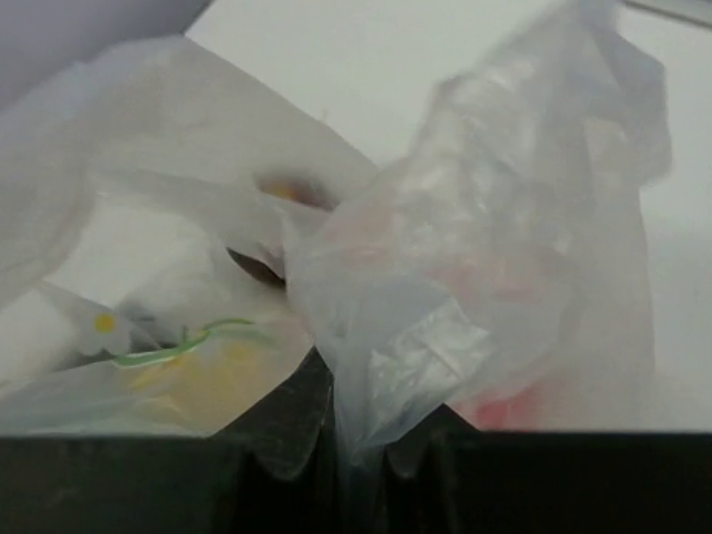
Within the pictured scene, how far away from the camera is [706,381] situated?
13.30 inches

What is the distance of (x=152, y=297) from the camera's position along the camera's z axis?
44.3 cm

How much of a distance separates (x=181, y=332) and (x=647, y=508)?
40.8cm

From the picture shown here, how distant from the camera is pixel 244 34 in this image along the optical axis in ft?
1.830

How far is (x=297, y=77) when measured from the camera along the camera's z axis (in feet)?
1.692

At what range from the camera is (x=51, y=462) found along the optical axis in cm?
3.8

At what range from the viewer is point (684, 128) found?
40.4 cm

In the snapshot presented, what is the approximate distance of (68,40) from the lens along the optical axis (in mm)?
549

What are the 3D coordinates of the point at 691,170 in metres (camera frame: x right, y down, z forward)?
(0.217, -0.063, 0.391)

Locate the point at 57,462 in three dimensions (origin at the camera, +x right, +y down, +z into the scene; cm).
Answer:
(-1.9, 1.2, 3.8)

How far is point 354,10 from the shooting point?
53.3 centimetres

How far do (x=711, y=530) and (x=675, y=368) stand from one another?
35.3cm

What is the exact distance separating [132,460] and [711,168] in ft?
1.421

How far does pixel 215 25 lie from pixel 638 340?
46.2 centimetres

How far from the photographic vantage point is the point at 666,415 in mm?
335

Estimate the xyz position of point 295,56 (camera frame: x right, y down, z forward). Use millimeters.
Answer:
(-53, -184, 527)

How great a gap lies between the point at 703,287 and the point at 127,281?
0.389 m

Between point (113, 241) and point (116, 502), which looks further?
point (113, 241)

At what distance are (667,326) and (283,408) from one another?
327 millimetres

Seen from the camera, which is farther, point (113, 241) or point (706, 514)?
point (113, 241)
